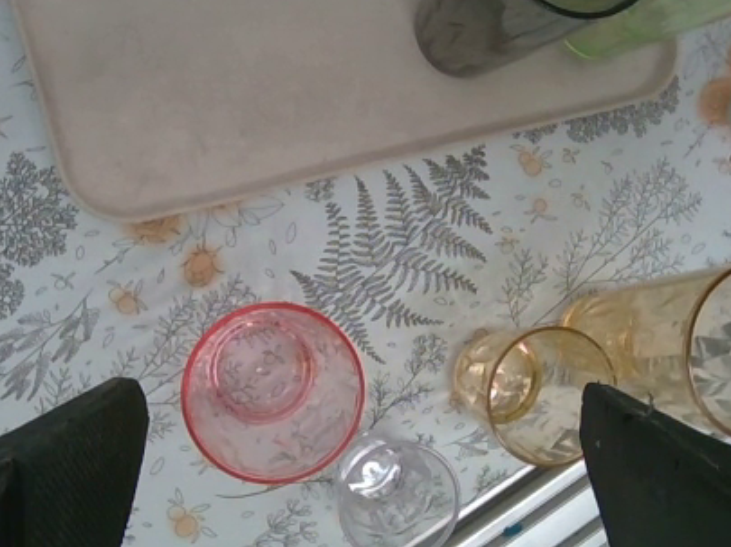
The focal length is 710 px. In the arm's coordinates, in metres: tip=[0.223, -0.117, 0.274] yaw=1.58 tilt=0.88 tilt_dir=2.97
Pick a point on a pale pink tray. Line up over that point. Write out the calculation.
Pale pink tray: at (271, 35)
Spot straight below the gripper: (271, 335)
Gap right in the image ≈ 0.000 m
Gap up in the image ≈ 0.172 m
Image right, in the arm's axes = (cos(yaw), sin(yaw)) = (cos(1.58), sin(1.58)) = (-0.009, 1.000)
Image up, in the arm's axes = (-sin(yaw), cos(yaw)) = (-1.000, -0.009)
Move = gap right × image right + gap up × image up = 0.000 × (-0.009, 1.000) + 0.172 × (-1.000, -0.009) = (-0.172, -0.002) m
Target = tip + move = (0.223, -0.117) + (-0.172, -0.002) = (0.051, -0.119) m
Length of the move = √((-0.172)² + (-0.002)²) = 0.172 m
Lined up to begin with (within 0.02 m)? 0.172 ≥ 0.02, so no
